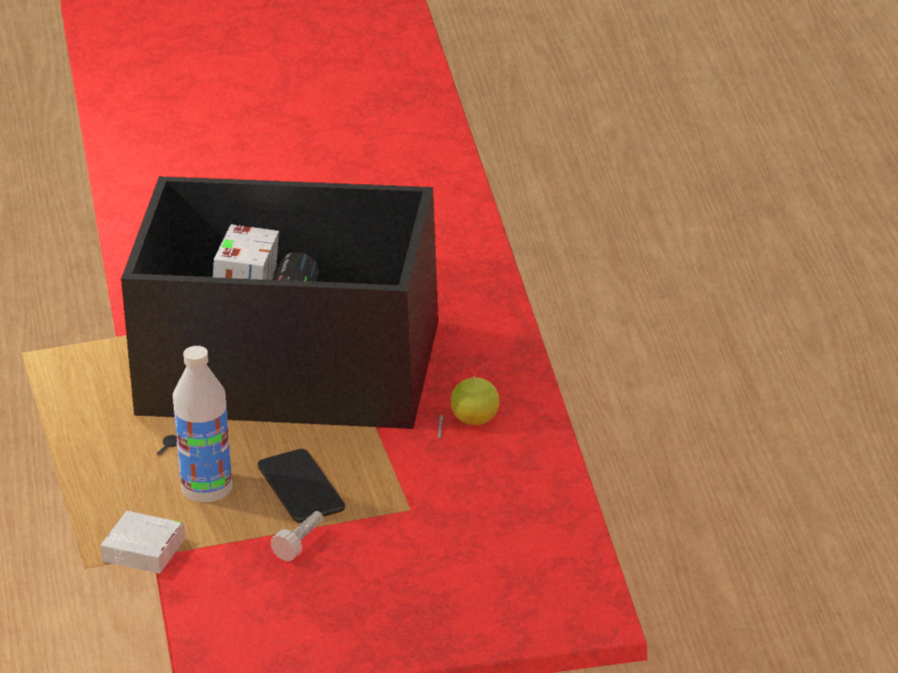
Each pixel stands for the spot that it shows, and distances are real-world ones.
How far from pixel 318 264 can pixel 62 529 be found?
47.81 inches

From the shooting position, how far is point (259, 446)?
191.55 inches

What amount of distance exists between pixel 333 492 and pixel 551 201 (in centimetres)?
222.5

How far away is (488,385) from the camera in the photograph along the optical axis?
191.77 inches

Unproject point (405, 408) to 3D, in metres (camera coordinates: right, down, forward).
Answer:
(-0.058, 0.095, 4.869)

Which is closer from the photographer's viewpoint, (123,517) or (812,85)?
(123,517)

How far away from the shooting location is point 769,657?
5.76 meters

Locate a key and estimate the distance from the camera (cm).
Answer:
(167, 443), 487.1 cm

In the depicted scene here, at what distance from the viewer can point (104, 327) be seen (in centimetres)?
660.0

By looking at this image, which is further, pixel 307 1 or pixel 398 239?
pixel 307 1

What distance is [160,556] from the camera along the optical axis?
4.63 m

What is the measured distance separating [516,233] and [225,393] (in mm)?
1992

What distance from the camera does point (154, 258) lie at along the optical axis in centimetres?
496.2

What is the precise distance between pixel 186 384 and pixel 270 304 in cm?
18.9

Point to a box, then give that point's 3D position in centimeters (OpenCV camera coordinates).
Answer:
(142, 542), at (-38.9, 26.2, 465.2)

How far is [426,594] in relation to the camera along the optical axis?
15.060ft

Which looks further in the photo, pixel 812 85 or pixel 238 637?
pixel 812 85

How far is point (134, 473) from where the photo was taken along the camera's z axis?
4.82 meters

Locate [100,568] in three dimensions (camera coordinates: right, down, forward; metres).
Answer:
(-0.571, 0.381, 6.005)
